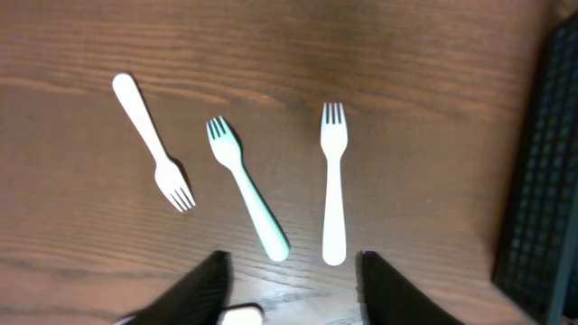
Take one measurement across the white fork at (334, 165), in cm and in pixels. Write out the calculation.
Real size ~ 16.0 cm
Endpoints: (334, 103), (334, 264)
Size in pixels = 264 - 103 = 161 px
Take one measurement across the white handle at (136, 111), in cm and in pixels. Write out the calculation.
Real size ~ 10.3 cm
Endpoints: (118, 74), (161, 159)
Size in pixels = sqrt((161 - 118)**2 + (159 - 74)**2) = 95 px
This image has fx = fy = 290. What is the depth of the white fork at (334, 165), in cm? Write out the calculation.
Distance = focal length * real size / size in pixels = 290 * 16.0 / 161 = 28.8 cm
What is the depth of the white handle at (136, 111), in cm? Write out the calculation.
Distance = focal length * real size / size in pixels = 290 * 10.3 / 95 = 31.4 cm
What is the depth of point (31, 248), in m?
0.311
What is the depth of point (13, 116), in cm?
31.8
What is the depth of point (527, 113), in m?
0.285
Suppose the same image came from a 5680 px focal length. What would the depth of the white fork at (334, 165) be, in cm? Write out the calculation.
Distance = focal length * real size / size in pixels = 5680 * 16.0 / 161 = 564.5 cm
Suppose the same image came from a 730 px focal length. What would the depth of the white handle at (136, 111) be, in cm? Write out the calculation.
Distance = focal length * real size / size in pixels = 730 * 10.3 / 95 = 79.1 cm
